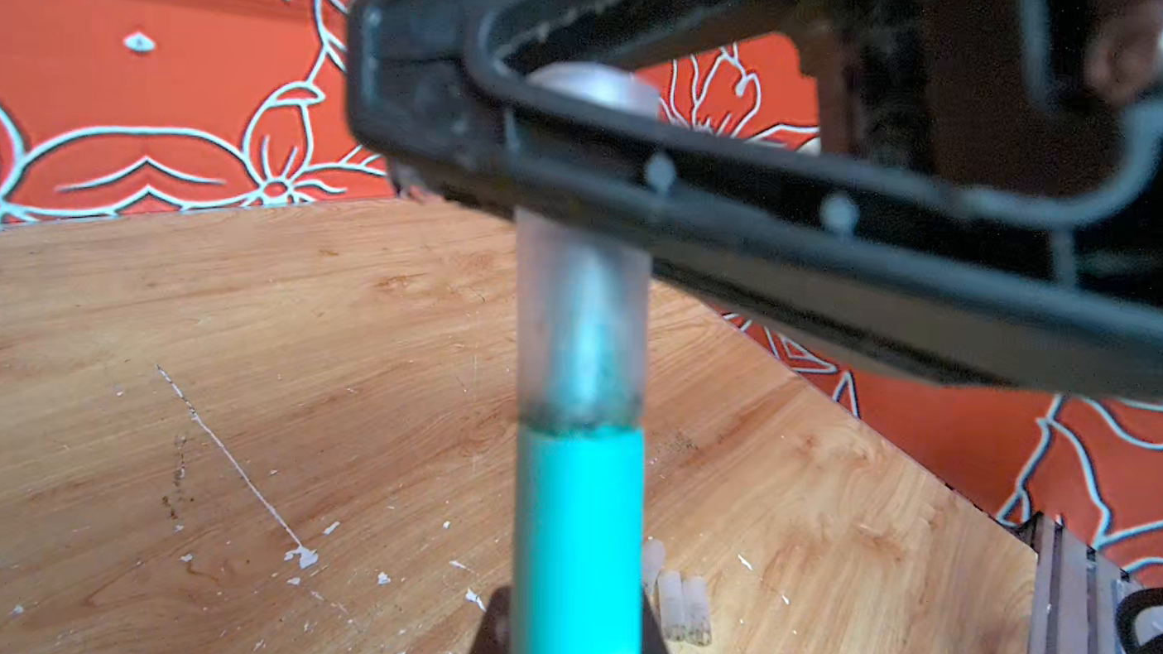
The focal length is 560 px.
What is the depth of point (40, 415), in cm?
32.7
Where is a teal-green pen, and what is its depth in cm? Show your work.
Position in the image: (579, 593)
Edge pixels: (516, 511), (641, 514)
Apparent size = sqrt((641 - 516)^2 + (514 - 511)^2) = 125 px
Actual size: about 1.4 cm
Distance = focal length * actual size / apparent size = 560 * 1.4 / 125 = 6.3 cm
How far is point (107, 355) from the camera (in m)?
0.374
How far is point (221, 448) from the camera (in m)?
0.348
